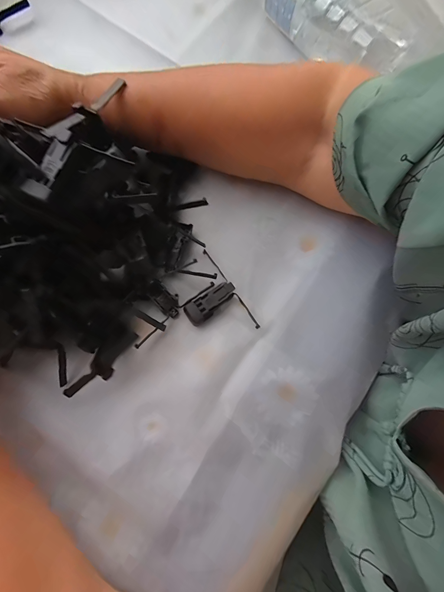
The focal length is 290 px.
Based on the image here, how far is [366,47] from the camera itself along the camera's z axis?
26.4 cm

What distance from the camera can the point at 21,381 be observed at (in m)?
0.234

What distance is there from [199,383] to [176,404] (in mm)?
25

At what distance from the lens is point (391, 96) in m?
0.164

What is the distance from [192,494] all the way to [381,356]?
19.8 cm

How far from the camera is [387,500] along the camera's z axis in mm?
190

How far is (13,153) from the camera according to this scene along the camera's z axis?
0.546ft

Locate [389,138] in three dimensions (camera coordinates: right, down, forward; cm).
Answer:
(9.7, -9.1, 16.6)

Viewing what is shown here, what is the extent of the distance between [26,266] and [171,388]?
5.67 inches

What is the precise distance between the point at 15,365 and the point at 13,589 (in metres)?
0.146

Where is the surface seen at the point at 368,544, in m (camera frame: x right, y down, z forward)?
(0.082, 0.139, 0.160)

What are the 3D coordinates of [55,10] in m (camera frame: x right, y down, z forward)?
(-0.178, -0.305, 0.307)

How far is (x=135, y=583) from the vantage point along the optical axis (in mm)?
208

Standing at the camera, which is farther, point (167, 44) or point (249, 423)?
point (167, 44)

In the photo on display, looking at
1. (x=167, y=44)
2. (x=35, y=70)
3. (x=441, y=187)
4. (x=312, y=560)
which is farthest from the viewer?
(x=167, y=44)

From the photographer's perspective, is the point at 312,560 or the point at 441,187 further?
the point at 312,560

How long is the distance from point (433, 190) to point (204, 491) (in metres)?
0.258

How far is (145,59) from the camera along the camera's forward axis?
30.3 cm

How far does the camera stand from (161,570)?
0.210 metres

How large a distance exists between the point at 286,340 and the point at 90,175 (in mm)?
200

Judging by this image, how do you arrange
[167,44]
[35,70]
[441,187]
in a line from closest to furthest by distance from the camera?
[441,187] → [35,70] → [167,44]

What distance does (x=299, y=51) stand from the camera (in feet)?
1.024
